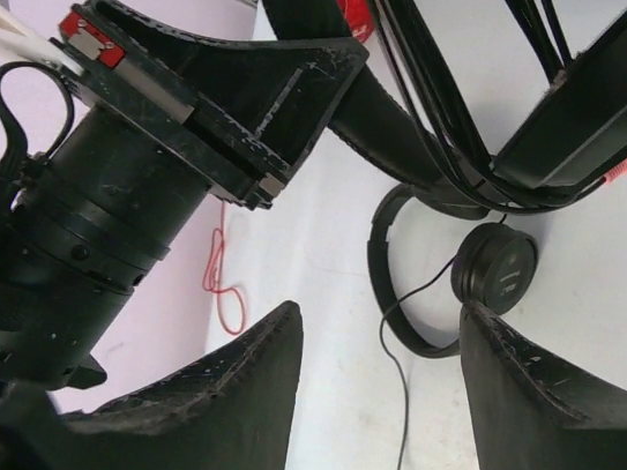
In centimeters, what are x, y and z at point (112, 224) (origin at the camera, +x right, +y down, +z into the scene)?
(-7.5, -0.4, 20.0)

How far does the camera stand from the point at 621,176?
31.8 cm

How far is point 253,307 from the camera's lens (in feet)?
2.36

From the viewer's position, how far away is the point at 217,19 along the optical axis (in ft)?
2.77

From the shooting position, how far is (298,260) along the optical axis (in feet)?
2.08

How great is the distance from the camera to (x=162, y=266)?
2.803 feet

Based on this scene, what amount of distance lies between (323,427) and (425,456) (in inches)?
6.07

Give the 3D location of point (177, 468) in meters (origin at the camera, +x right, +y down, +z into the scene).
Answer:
(-0.017, 0.029, 0.063)

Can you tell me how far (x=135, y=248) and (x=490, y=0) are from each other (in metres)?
0.38

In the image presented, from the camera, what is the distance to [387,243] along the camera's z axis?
19.79 inches

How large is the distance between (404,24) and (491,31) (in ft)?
1.07

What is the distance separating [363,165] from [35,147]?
1.551 feet

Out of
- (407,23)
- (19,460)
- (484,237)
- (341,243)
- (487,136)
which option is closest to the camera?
(19,460)

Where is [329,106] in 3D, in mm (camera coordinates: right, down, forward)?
(8, -61, 239)

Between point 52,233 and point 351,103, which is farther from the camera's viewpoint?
point 351,103

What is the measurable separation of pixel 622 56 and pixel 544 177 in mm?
43

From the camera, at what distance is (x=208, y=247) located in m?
0.89

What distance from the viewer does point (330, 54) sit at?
0.789 ft

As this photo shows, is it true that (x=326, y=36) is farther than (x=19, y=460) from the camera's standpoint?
Yes

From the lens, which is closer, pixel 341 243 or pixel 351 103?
pixel 351 103

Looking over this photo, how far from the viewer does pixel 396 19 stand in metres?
0.15

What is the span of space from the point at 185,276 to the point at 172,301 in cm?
4.7

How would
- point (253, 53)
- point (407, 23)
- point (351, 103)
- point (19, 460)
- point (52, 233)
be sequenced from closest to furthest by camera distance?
point (19, 460) → point (407, 23) → point (52, 233) → point (253, 53) → point (351, 103)
